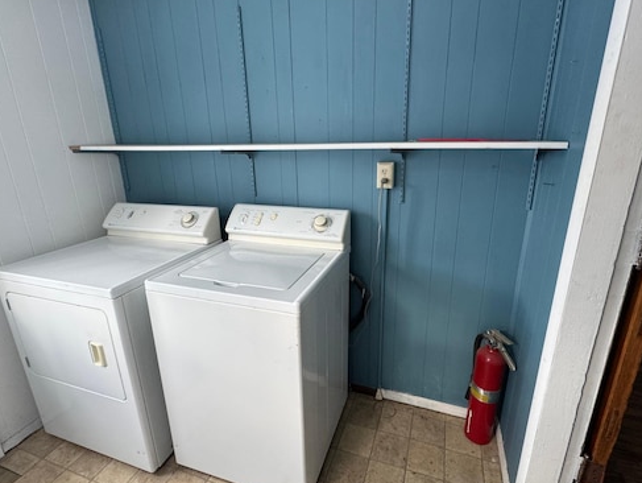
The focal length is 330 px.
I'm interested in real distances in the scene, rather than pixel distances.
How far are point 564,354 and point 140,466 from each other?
1794 mm

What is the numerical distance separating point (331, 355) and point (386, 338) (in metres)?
0.46

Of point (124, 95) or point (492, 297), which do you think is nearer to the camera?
point (492, 297)

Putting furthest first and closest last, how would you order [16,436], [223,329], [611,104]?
[16,436] > [223,329] > [611,104]

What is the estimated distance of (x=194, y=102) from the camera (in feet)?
6.05

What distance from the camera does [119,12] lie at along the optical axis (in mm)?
1848

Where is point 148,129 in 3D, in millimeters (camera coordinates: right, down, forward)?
(-1018, -660, 1999)

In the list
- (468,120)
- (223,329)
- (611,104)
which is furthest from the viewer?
(468,120)

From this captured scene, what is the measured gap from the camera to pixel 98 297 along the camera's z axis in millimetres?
1281

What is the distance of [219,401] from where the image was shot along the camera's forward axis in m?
1.34

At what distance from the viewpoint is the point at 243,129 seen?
179 cm

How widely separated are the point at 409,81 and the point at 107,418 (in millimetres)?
2012

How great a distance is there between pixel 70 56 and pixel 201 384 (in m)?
1.86

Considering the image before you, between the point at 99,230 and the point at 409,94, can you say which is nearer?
the point at 409,94

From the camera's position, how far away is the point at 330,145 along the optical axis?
57.5 inches

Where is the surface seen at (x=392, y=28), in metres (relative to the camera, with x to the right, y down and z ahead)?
(0.31, -0.92, 1.43)

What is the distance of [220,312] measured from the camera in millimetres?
1194

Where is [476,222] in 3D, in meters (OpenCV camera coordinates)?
(0.73, -0.09, 1.53)

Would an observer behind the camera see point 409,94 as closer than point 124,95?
Yes

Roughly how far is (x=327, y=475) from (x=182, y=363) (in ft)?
2.73

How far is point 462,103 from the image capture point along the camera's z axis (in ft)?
4.69

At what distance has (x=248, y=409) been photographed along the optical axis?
4.26 feet

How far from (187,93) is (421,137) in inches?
50.2
